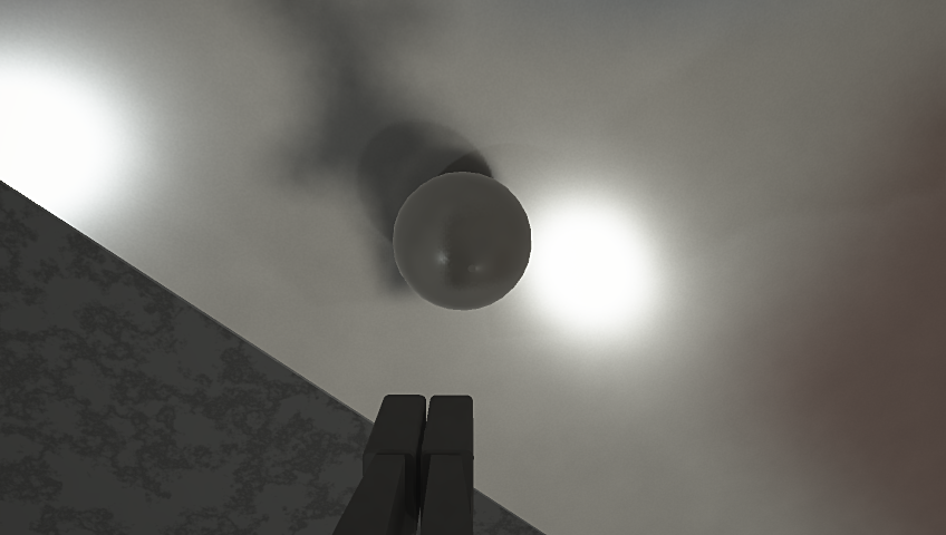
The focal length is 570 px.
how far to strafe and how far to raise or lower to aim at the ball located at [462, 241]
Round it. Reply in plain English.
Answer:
Needs 1 centimetre right and 5 centimetres up to point at the ball located at [462, 241].
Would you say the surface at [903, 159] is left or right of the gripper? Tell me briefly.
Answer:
Should be right.
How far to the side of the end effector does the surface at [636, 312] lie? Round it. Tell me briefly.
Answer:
7 centimetres right.
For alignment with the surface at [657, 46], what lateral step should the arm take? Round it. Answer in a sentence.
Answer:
It comes to 7 centimetres right.
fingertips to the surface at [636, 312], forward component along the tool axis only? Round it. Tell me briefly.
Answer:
Still 6 centimetres.
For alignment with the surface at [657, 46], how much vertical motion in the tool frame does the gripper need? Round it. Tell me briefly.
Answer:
Roughly 10 centimetres up.
